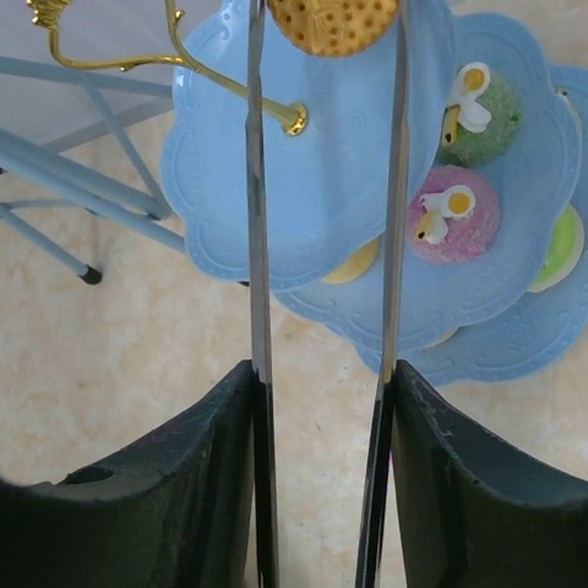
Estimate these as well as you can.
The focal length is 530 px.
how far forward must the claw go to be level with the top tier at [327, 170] 9.9 centimeters
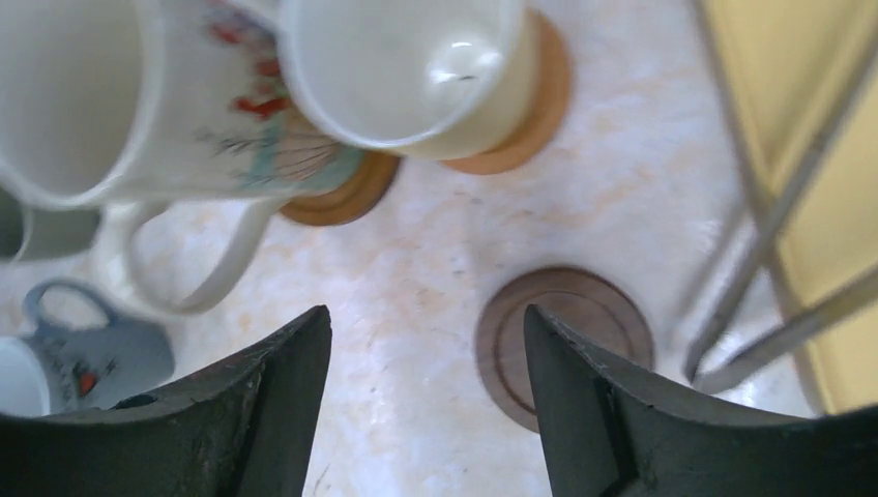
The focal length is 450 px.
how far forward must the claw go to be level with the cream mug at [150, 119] 3.2 centimeters
